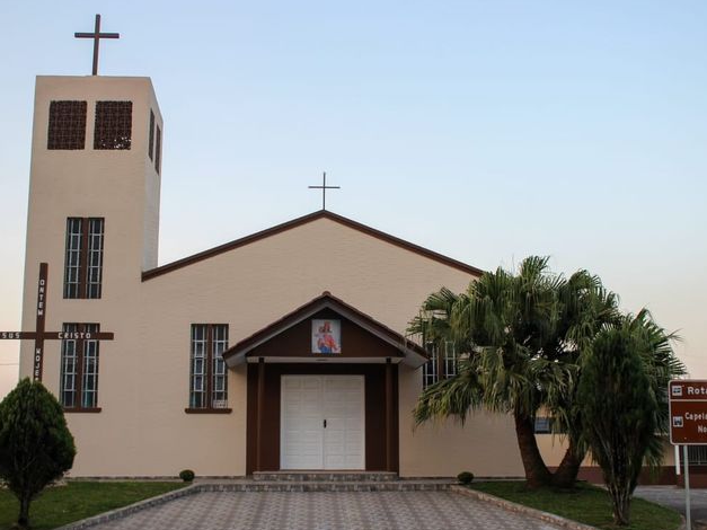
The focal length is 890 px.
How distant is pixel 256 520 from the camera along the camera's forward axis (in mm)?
16042

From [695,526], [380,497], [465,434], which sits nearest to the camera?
[695,526]

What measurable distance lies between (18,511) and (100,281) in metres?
8.64

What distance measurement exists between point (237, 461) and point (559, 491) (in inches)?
320

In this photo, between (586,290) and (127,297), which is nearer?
(586,290)

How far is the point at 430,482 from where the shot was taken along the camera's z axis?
21.4 meters

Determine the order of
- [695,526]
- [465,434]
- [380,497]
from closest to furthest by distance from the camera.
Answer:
1. [695,526]
2. [380,497]
3. [465,434]

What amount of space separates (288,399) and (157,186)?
23.7 ft

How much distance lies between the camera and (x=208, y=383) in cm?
2282

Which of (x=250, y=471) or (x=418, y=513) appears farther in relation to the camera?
(x=250, y=471)

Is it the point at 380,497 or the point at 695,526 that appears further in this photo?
the point at 380,497

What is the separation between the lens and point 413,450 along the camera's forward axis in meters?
22.7

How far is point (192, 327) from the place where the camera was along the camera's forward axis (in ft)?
75.9

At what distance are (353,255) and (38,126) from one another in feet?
29.5

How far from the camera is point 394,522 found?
15780 millimetres

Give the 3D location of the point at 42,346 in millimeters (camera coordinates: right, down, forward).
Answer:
(-6755, 1777, 19298)

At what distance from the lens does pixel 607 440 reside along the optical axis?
14853mm

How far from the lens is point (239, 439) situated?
22.4 meters

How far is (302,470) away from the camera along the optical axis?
22.1 m

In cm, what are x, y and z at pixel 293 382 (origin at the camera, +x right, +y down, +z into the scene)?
(-154, 304, 2286)

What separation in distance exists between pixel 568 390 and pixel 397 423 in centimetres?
605

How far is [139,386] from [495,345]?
9.38 m

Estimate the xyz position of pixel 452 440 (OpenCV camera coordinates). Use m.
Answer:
(2.56, 4.52, 22.79)
